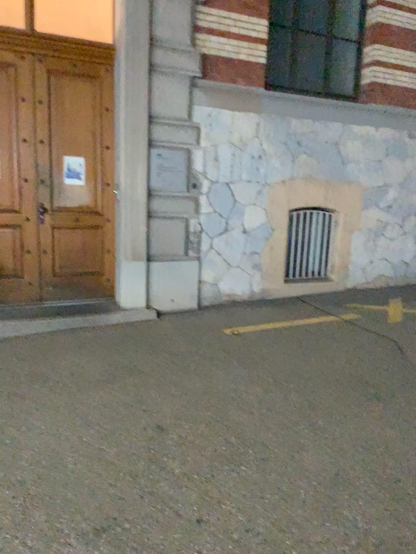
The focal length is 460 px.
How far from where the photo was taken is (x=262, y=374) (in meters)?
3.82

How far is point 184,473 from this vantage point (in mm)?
2518

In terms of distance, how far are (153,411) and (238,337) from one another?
5.44 ft

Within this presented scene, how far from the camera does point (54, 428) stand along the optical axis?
2949mm

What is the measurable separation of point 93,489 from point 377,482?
1.51m

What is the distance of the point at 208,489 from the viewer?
2395 mm

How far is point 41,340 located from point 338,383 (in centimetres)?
283

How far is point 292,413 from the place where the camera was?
3189 millimetres

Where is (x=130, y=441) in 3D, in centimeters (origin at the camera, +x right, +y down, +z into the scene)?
(-47, 105, 282)

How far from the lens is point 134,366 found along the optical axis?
3.94 metres

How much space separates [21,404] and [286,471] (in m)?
1.88

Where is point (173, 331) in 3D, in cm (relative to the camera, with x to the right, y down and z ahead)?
(-35, 63, 481)

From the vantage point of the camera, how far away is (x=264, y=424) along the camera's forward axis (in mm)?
3045

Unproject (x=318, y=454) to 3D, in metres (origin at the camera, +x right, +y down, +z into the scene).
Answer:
(0.66, 1.09, 2.72)

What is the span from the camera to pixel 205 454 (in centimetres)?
270

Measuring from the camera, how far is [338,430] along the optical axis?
299cm
